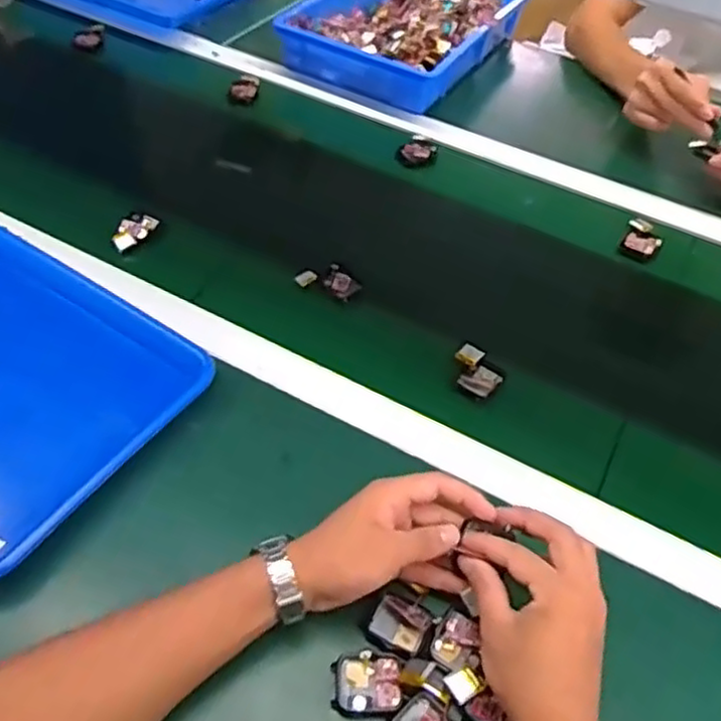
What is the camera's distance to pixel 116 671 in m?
0.423

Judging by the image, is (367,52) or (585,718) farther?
(367,52)

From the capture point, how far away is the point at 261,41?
3.414 feet

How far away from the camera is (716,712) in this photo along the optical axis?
494 mm

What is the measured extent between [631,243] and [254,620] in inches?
22.09

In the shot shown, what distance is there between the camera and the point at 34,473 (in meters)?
0.568

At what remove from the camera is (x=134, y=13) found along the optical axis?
101.3 centimetres

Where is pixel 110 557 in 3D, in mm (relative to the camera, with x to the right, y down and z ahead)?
(-191, 151, 539)

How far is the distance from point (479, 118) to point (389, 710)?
2.726 feet

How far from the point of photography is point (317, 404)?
1.988ft

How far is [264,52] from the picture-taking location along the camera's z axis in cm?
105.1

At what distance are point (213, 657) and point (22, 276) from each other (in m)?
0.422

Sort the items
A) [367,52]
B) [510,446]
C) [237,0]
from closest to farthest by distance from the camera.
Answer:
[510,446] < [367,52] < [237,0]

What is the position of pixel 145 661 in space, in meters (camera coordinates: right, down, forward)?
(-0.131, 0.183, 0.428)

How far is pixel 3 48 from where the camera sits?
1.056 metres

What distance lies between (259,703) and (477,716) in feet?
0.455

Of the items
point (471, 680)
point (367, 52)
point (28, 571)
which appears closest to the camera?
point (471, 680)

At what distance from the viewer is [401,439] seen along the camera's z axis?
0.595 meters

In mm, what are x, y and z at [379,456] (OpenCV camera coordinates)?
(15, 80, 584)

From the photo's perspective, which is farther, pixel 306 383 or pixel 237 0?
pixel 237 0

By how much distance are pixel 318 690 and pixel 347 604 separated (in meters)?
0.056

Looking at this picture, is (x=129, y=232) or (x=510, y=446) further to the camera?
(x=129, y=232)

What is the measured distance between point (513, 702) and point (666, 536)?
23.3 centimetres
